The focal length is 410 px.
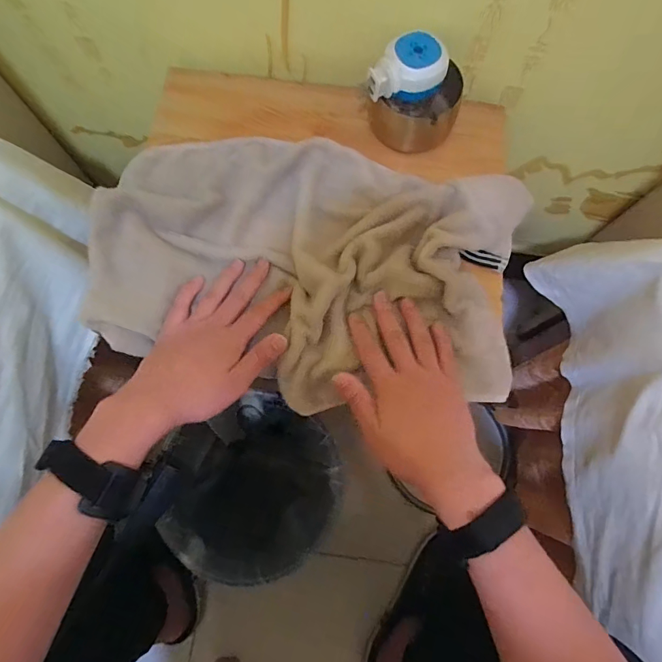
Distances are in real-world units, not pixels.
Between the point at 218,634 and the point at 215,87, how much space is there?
87.7 cm

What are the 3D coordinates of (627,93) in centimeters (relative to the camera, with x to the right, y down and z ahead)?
(39.0, -31.2, 54.5)

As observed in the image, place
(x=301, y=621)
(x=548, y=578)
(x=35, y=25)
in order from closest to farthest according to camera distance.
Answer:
(x=548, y=578) < (x=35, y=25) < (x=301, y=621)

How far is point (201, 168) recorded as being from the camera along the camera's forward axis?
0.442 meters

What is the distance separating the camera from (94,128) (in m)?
0.638

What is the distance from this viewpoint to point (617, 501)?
0.467 meters

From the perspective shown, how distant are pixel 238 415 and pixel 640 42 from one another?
2.350ft

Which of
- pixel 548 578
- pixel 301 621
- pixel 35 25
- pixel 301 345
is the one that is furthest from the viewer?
pixel 301 621

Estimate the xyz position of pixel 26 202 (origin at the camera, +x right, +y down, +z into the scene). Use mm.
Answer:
(-377, -159, 513)

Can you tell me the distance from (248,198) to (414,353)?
23.2 cm

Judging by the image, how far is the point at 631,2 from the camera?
0.492m

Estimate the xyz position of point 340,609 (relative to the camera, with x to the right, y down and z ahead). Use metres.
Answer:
(0.017, 0.507, 0.754)

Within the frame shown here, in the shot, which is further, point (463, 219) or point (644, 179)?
point (644, 179)

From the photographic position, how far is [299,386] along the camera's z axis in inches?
15.31

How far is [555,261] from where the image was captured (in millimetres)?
588

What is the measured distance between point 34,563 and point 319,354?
0.251m

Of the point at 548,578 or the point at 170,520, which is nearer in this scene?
the point at 548,578

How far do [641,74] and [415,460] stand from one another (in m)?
0.578

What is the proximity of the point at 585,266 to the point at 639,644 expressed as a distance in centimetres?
42.9

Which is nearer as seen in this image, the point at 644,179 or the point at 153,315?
the point at 153,315

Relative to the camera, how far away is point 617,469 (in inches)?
18.56

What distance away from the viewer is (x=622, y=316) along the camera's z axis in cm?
50.8

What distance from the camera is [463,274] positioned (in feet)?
1.333
